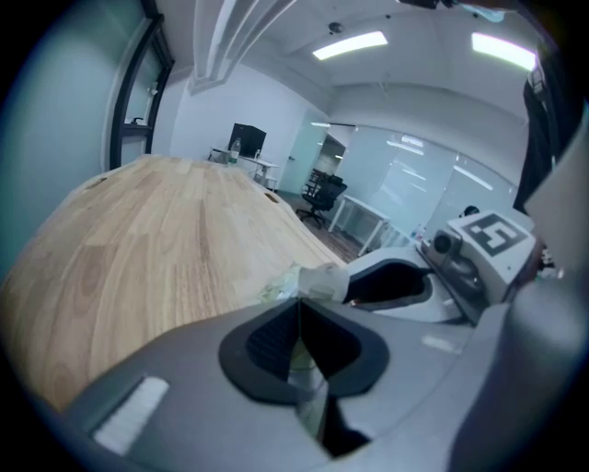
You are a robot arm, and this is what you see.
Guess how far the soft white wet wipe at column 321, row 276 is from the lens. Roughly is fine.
0.11 metres
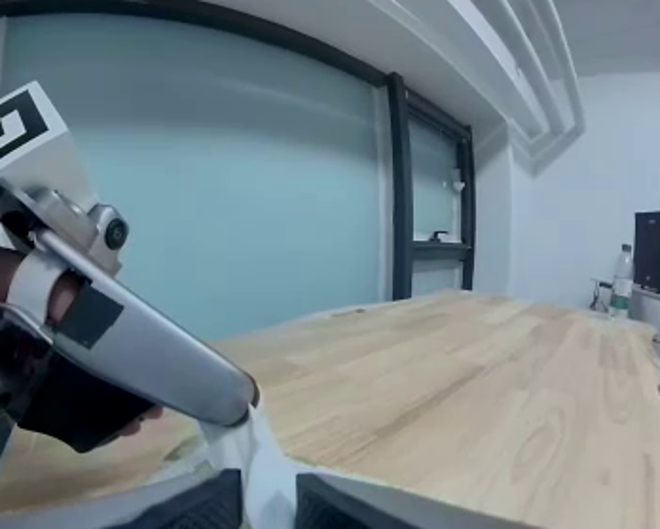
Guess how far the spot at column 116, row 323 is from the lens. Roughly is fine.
0.08 metres
